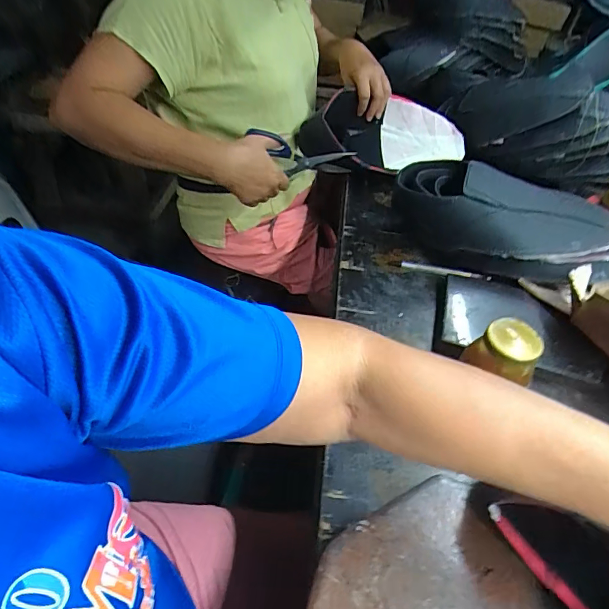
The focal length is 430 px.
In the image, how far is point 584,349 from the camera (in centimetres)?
50.9

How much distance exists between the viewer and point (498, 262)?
0.58 meters

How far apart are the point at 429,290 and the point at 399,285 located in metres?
0.04

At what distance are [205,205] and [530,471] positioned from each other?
74.7cm

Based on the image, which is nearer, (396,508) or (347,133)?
(396,508)

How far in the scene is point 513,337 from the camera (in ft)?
1.40

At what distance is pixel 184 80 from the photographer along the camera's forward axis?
71.1 cm

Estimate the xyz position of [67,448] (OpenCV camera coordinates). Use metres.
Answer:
(-0.108, 0.066, 0.198)

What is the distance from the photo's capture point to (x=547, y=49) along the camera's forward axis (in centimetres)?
121.5

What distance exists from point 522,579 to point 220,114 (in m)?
0.77

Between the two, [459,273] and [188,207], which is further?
[188,207]

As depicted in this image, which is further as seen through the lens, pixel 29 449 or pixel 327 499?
pixel 327 499

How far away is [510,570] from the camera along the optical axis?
0.35 meters

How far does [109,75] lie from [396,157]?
0.54m

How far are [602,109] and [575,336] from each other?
0.38m

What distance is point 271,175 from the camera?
0.70 meters

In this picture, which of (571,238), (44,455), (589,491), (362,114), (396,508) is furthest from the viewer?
(362,114)

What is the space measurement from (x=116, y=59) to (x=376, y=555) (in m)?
0.78

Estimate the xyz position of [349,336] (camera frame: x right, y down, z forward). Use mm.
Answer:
(30, 21, 289)

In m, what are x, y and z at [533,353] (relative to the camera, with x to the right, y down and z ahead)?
(0.221, 0.047, 0.418)

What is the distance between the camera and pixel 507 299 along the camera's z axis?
1.845 ft

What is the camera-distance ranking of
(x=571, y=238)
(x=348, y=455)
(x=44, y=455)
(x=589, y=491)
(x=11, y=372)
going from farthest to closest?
(x=571, y=238)
(x=348, y=455)
(x=589, y=491)
(x=44, y=455)
(x=11, y=372)

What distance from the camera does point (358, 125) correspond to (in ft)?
2.61
